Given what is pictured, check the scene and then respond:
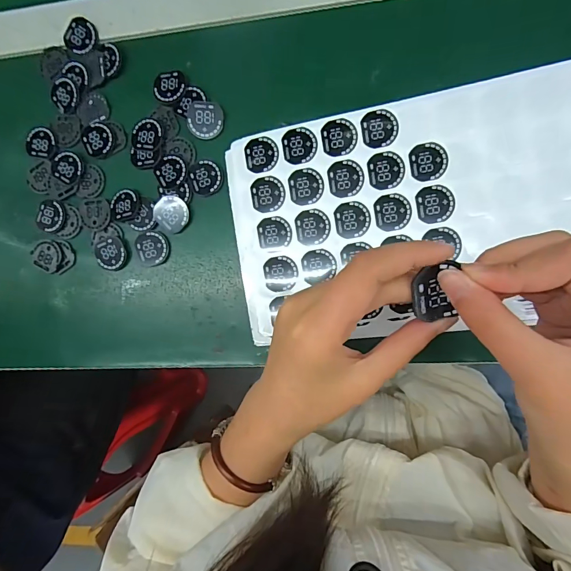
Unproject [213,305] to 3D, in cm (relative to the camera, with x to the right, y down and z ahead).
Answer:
(-6.4, 1.8, 33.8)

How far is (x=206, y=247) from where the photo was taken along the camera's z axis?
0.338m

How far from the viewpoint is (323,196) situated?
31.7 cm

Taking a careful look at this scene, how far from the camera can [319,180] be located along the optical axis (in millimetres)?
316

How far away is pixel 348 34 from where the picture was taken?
32.7cm

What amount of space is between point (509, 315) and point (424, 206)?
158 mm

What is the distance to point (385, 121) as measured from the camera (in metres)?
0.309

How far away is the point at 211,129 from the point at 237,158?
3.5 cm

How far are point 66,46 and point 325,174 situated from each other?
269 mm

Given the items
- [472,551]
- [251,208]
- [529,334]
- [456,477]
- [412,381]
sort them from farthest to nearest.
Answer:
[412,381] → [251,208] → [456,477] → [472,551] → [529,334]

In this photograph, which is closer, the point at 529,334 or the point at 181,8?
the point at 529,334

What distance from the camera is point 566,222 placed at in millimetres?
284

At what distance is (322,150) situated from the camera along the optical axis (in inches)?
12.45

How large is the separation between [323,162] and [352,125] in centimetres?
3.7

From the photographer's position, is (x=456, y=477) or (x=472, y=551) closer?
(x=472, y=551)

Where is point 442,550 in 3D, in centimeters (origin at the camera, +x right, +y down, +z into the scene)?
(9.6, 16.2, 22.4)

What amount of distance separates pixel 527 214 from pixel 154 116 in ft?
1.061

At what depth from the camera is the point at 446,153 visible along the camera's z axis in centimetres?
30.1

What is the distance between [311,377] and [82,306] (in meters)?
0.264

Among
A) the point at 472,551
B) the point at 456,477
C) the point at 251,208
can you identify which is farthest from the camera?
the point at 251,208

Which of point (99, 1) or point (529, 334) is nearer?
point (529, 334)

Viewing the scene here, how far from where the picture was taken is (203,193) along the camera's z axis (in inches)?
13.28

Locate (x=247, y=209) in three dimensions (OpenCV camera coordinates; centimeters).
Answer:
(-3.2, -6.5, 32.7)
